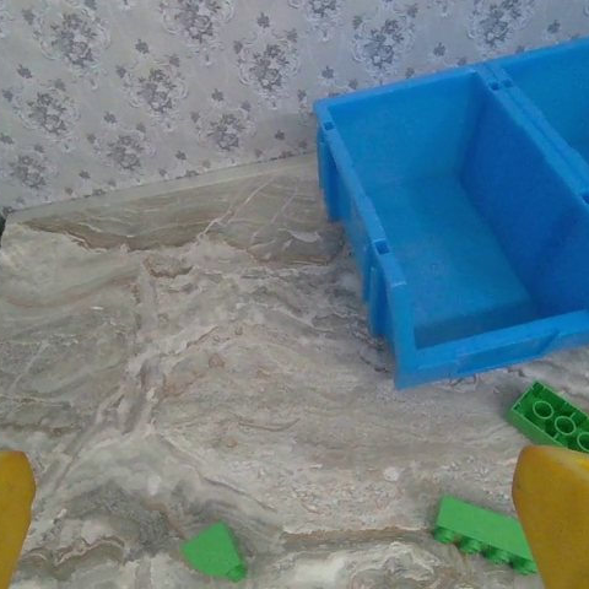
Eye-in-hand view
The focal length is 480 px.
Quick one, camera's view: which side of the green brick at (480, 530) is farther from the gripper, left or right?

right

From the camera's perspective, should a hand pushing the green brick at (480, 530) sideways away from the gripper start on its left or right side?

left

